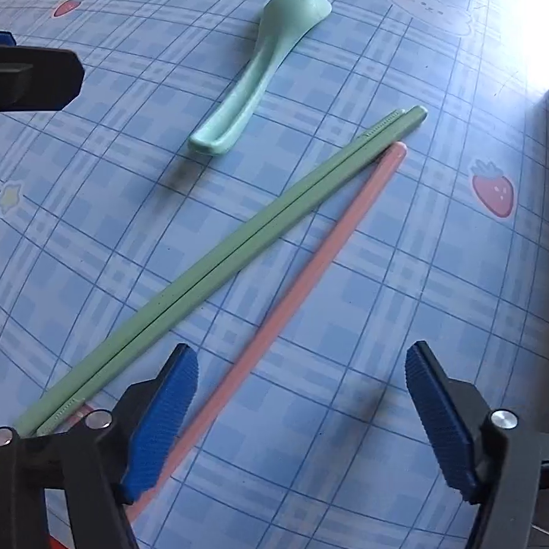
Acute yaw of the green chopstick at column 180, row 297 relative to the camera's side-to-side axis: 41°
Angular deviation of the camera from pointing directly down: 15°
